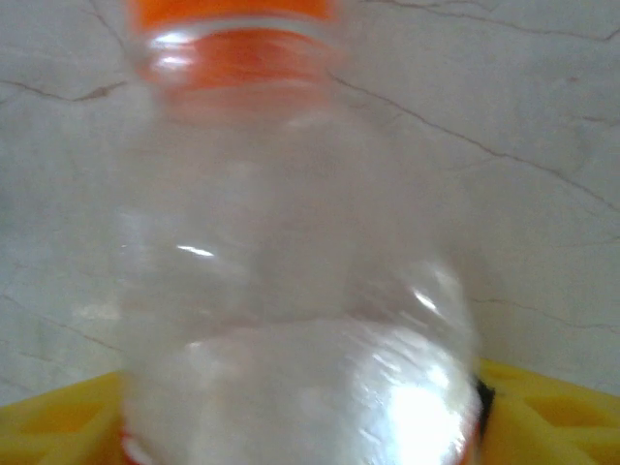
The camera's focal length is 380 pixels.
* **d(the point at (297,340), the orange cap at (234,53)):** 59 millimetres
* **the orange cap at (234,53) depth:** 78 millimetres
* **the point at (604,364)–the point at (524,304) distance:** 25 millimetres
